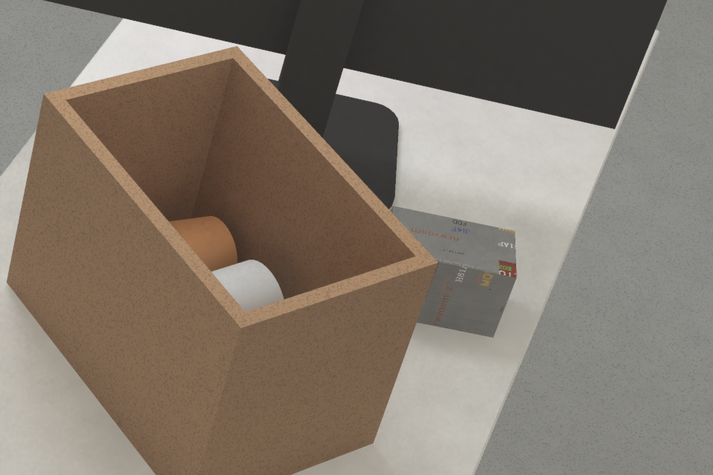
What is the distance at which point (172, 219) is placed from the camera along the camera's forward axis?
2.166m

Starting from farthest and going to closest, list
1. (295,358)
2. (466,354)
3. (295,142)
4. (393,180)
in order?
(393,180)
(466,354)
(295,142)
(295,358)

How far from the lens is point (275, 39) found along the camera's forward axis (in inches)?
89.05

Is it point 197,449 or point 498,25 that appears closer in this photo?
point 197,449

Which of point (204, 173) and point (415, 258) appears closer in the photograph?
point (415, 258)

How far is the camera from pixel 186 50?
242.0 centimetres

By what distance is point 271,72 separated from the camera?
7.963 ft

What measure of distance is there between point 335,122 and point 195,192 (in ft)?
0.851

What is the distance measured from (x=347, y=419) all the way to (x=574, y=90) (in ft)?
1.529

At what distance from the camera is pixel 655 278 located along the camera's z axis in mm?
3659

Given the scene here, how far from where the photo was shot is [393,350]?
1.973 metres

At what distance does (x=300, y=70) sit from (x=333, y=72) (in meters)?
0.032

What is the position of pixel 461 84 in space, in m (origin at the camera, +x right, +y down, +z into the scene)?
(0.103, -0.150, 2.286)

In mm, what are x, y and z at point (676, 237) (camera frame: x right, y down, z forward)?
(513, -1, 3751)

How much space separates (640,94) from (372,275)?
2203 millimetres

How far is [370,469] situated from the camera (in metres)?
2.037

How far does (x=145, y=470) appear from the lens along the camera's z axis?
197.2 centimetres

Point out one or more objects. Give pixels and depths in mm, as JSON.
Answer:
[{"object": "box", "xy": [464, 271], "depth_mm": 2149}]
